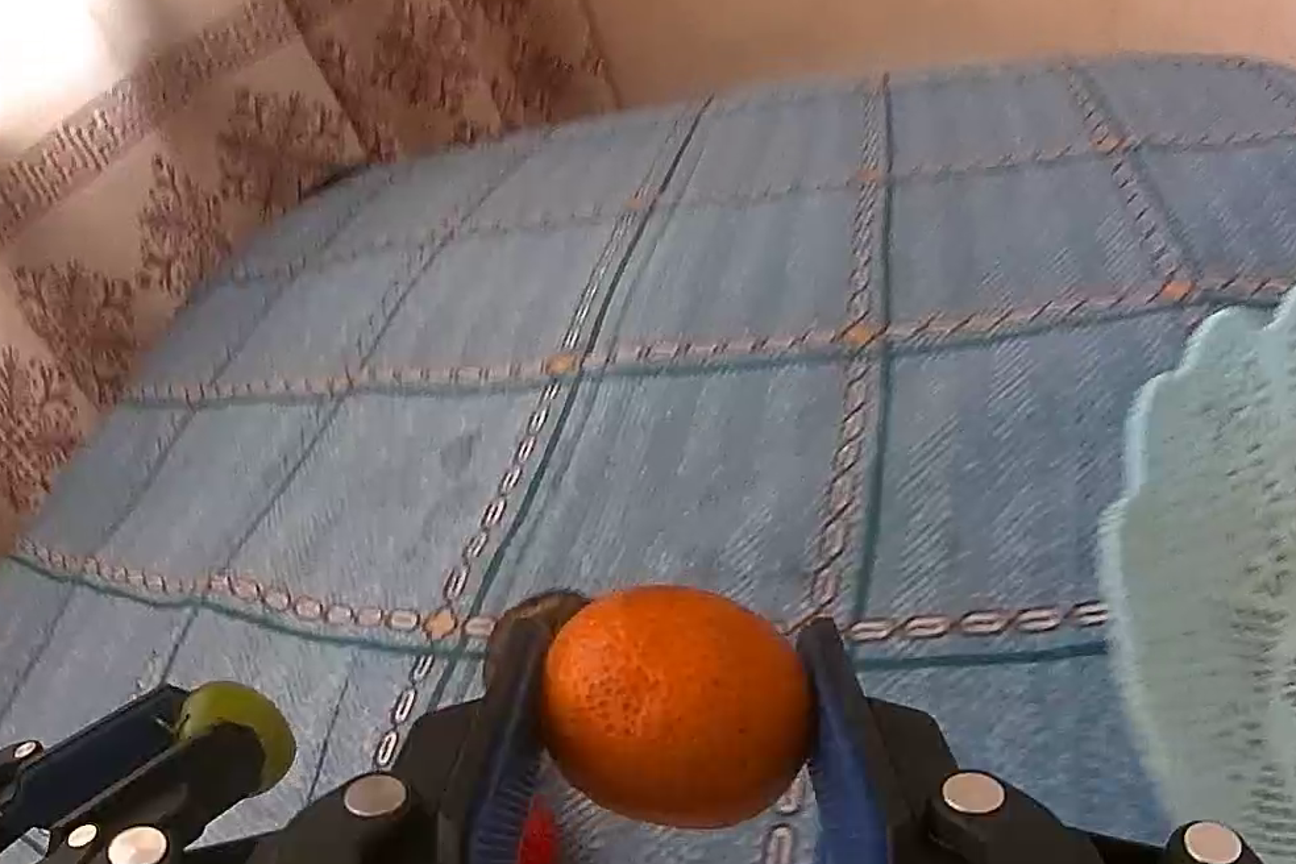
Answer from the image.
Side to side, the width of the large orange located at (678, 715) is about 35 mm.
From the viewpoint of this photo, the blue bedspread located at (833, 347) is 300 mm away.
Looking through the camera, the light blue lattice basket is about 144 mm away.
